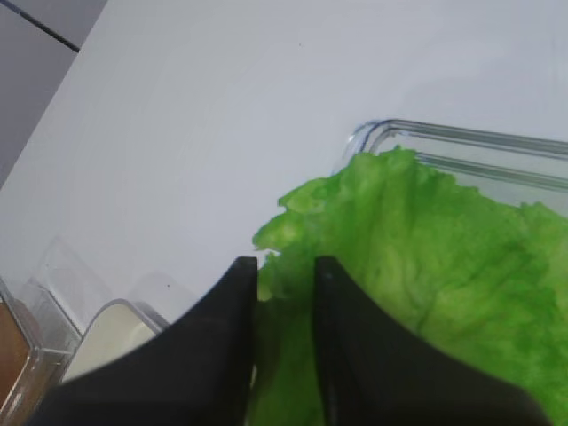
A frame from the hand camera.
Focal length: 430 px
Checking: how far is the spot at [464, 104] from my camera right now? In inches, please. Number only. 8.8
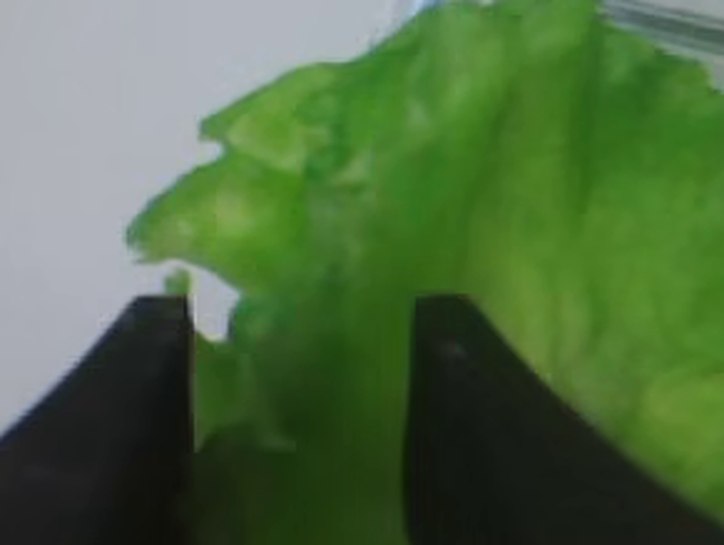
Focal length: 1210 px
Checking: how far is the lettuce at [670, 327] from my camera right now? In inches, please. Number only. 5.9
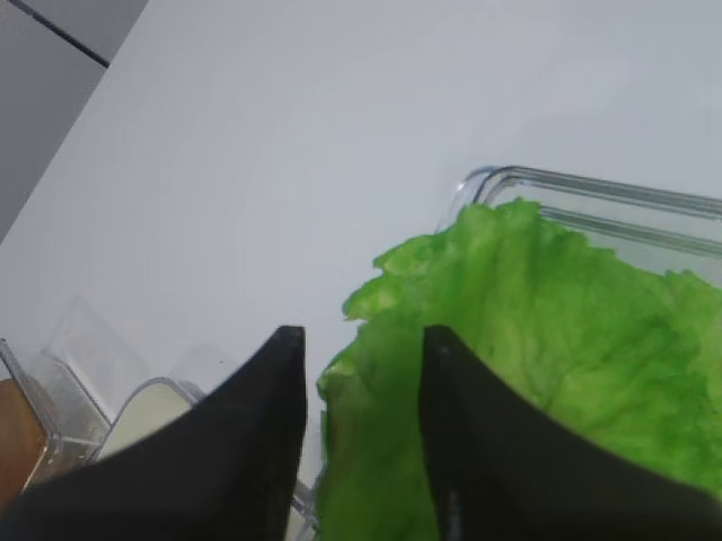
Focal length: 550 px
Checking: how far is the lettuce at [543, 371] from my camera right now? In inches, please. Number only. 6.1
